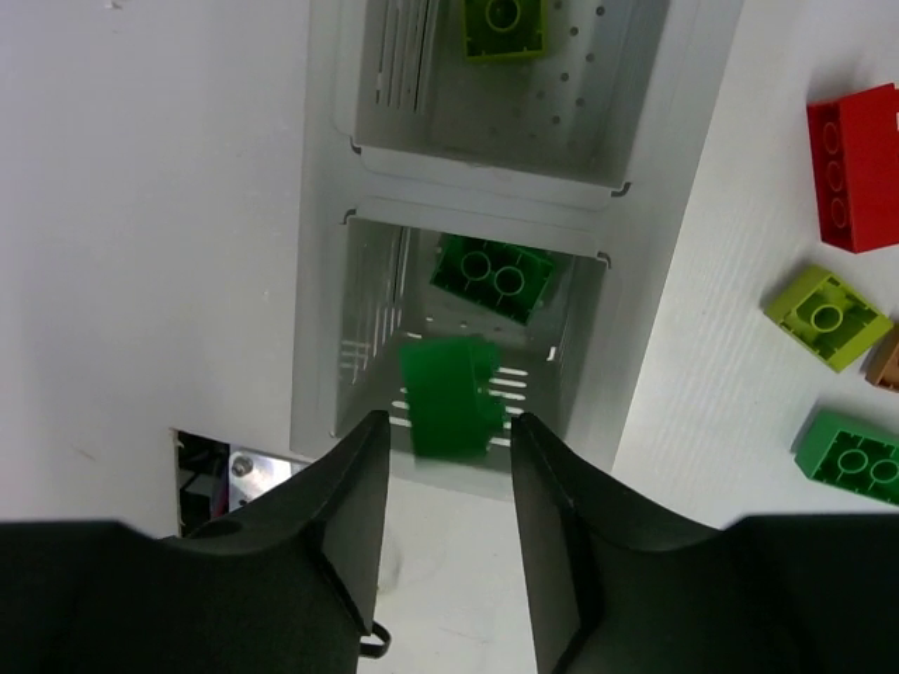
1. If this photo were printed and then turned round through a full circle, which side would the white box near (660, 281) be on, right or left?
right
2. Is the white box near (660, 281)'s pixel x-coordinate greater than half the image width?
yes
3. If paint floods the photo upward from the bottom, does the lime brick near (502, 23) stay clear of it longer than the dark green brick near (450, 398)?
yes
